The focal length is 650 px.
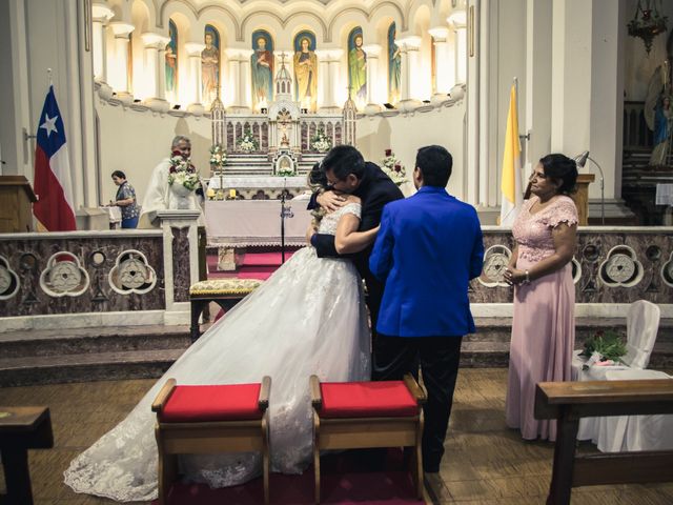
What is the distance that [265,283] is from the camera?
3320 millimetres

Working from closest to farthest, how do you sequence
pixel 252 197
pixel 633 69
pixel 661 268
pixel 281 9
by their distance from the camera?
1. pixel 661 268
2. pixel 633 69
3. pixel 252 197
4. pixel 281 9

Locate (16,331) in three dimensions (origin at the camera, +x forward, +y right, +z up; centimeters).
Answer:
(513, -254, -63)

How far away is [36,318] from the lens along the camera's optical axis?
17.1 feet

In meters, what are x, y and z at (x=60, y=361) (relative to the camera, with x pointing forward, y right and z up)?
(4.82, -2.06, -0.81)

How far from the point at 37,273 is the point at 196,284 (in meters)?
1.35

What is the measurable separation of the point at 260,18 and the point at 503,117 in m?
8.27

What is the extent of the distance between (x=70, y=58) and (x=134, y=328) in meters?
5.12

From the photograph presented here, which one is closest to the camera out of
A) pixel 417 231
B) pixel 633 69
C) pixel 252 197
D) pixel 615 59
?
pixel 417 231

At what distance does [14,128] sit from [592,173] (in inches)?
265

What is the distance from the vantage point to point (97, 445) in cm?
325

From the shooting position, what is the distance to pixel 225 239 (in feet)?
27.7

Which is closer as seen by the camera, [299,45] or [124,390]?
[124,390]

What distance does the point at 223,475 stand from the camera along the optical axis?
9.65 feet

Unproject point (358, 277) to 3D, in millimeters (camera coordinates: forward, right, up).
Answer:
(3201, 107, -122)

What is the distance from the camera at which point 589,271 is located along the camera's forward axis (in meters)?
5.38

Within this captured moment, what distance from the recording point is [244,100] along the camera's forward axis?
15258 mm

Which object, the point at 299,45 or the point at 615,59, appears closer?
the point at 615,59

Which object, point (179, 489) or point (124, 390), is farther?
point (124, 390)

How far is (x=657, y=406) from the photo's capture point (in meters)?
2.37

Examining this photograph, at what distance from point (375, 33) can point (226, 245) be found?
8.75 meters

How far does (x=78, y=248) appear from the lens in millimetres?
5219

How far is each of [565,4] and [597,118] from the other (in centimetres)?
132
